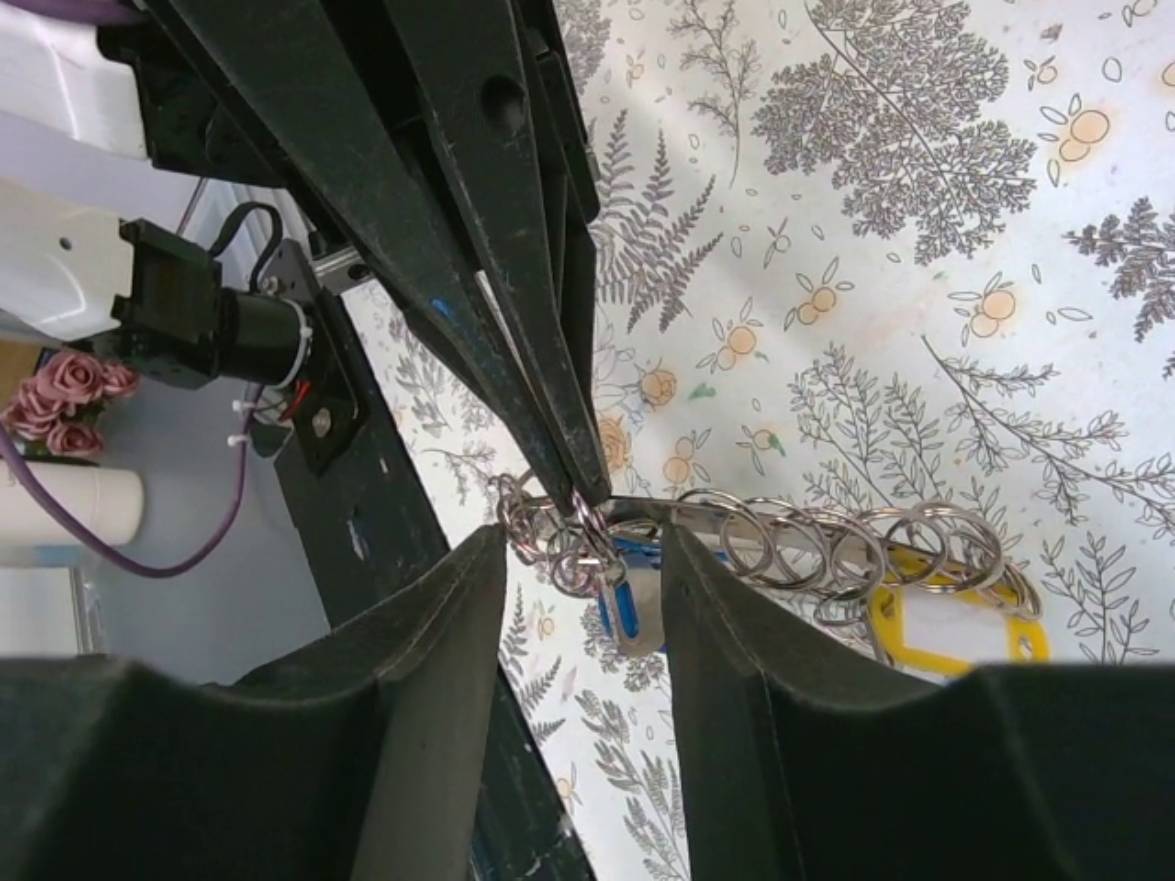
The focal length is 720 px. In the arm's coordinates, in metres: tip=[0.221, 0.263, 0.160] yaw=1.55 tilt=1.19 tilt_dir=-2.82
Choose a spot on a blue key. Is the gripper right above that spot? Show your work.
Blue key: pixel (623, 595)
Where the gripper would land: (632, 545)
Offset right in the picture: about -0.010 m
Offset up in the picture: about -0.011 m
Picture right, in the arm's axes = (cos(yaw), sin(yaw)) = (cos(1.55), sin(1.55)) = (0.021, 1.000)
Picture up, in the arm's axes = (-sin(yaw), cos(yaw)) = (-1.000, 0.021)
Move = offset right * picture right + offset up * picture up = -0.010 * (0.021, 1.000) + (-0.011) * (-1.000, 0.021) = (0.011, -0.010) m
New position = tip + move = (0.221, 0.263) + (0.011, -0.010) = (0.232, 0.253) m
Distance to move = sqrt(0.011^2 + (-0.010)^2) = 0.015 m
Lined up (within 0.02 m)? 0.015 < 0.02, so yes
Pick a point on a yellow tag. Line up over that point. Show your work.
Yellow tag: pixel (937, 630)
Where the gripper would land: (632, 545)
Offset right in the picture: about 0.028 m
Offset up in the picture: about -0.022 m
Picture right, in the arm's axes = (cos(yaw), sin(yaw)) = (cos(1.55), sin(1.55)) = (0.021, 1.000)
Picture up, in the arm's axes = (-sin(yaw), cos(yaw)) = (-1.000, 0.021)
Move = offset right * picture right + offset up * picture up = 0.028 * (0.021, 1.000) + (-0.022) * (-1.000, 0.021) = (0.023, 0.028) m
New position = tip + move = (0.221, 0.263) + (0.023, 0.028) = (0.244, 0.291) m
Distance to move = sqrt(0.023^2 + 0.028^2) = 0.036 m
Lined up before the move (within 0.02 m)? 0.036 >= 0.02, so no
